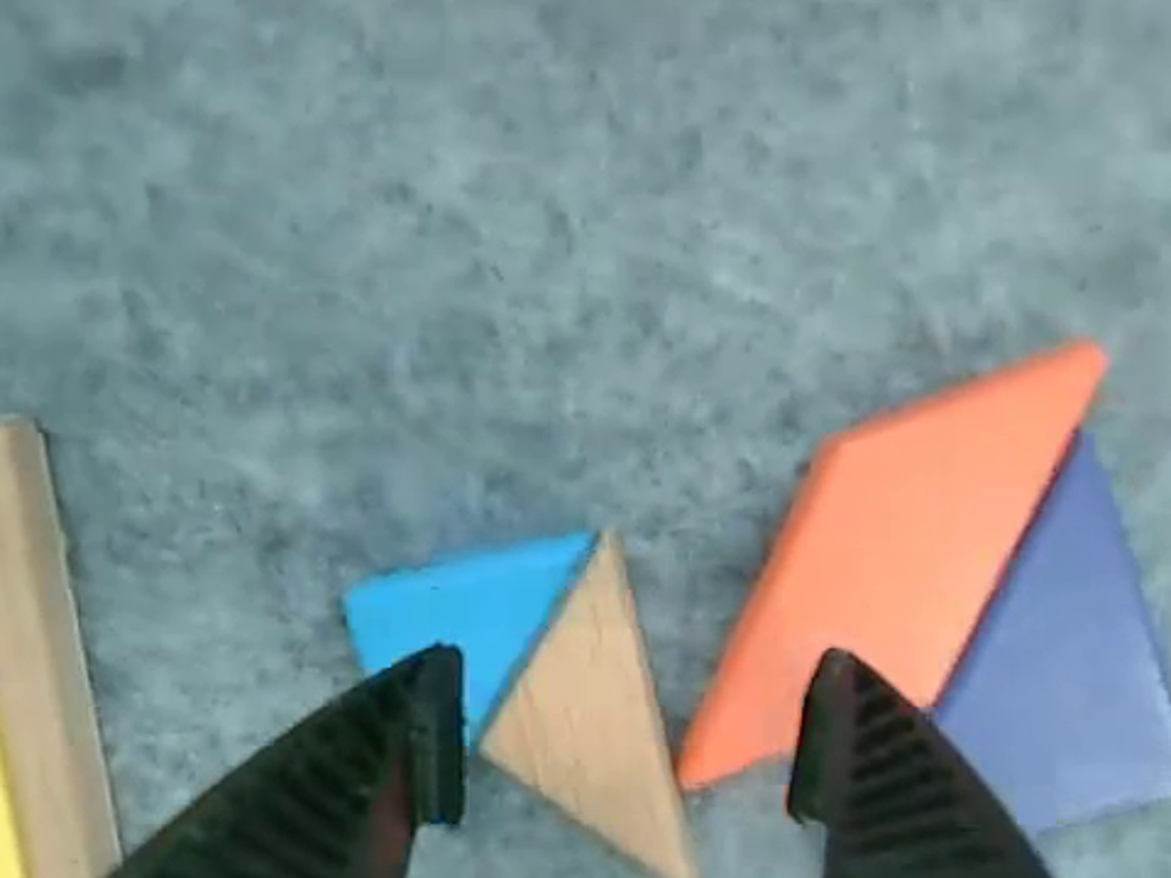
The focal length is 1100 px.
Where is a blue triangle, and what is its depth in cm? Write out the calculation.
Location: (1059, 710)
Endpoints: (960, 662), (1148, 608)
Span in the image = sqrt((1148 - 960)^2 + (662 - 608)^2) = 196 px
Real span ≈ 2.3 cm
Depth = focal length * real span / span in the image = 1100 * 2.3 / 196 = 12.9 cm
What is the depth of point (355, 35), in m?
0.14
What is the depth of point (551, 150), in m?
0.14
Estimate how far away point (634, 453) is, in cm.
14.6
